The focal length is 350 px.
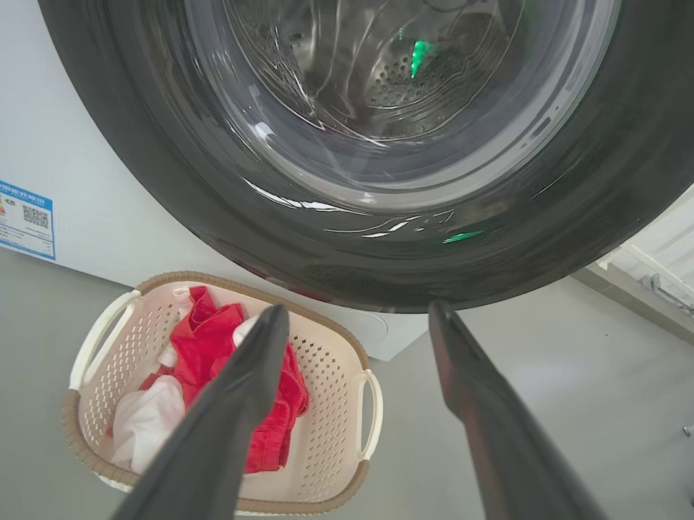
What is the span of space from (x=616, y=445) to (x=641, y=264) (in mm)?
1027

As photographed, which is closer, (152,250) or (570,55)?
(570,55)

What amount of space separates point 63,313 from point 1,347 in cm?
7.1

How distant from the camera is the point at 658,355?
1.528 metres

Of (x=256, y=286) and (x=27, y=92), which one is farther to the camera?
(x=256, y=286)

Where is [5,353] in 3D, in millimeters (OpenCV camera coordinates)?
(-381, 104, 394)

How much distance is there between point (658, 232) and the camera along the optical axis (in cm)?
145.0

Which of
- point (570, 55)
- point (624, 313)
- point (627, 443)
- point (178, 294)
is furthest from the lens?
point (624, 313)

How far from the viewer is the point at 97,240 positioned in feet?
1.460

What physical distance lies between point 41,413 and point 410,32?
1.799 feet

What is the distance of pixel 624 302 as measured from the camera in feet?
5.249

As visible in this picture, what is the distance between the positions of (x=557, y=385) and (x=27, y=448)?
1188 millimetres

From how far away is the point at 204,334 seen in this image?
0.441 m

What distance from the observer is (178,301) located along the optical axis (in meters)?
0.421

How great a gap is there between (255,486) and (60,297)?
34.4cm

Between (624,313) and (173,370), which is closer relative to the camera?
(173,370)

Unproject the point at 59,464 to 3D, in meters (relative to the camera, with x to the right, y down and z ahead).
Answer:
(-0.299, 0.212, 0.359)

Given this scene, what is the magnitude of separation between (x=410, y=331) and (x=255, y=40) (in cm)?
42.7

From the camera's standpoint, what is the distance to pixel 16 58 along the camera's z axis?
0.303 m

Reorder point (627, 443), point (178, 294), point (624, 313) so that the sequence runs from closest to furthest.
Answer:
1. point (178, 294)
2. point (627, 443)
3. point (624, 313)

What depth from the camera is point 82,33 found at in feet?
0.820

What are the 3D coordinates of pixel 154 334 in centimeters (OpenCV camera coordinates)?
(-21.4, 8.3, 39.9)

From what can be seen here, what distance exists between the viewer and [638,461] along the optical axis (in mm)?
959
